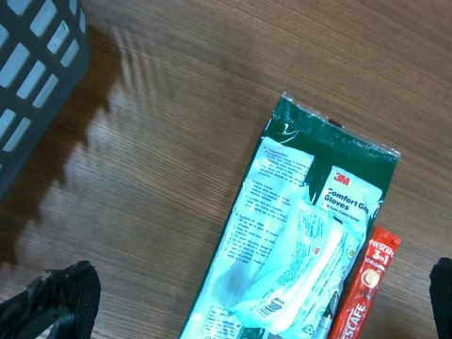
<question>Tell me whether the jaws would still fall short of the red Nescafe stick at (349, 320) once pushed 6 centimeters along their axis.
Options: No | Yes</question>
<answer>Yes</answer>
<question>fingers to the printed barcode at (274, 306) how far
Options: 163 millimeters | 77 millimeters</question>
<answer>163 millimeters</answer>
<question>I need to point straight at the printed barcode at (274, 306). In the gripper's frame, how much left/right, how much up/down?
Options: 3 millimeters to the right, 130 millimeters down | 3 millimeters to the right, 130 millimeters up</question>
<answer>3 millimeters to the right, 130 millimeters down</answer>
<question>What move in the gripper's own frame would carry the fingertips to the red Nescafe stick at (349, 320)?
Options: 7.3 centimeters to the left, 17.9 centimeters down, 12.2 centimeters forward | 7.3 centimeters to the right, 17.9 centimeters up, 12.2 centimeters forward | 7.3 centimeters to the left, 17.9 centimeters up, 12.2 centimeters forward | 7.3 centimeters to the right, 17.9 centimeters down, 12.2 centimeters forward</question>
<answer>7.3 centimeters to the right, 17.9 centimeters down, 12.2 centimeters forward</answer>
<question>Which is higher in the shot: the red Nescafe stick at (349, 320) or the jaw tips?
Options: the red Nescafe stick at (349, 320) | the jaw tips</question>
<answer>the jaw tips</answer>
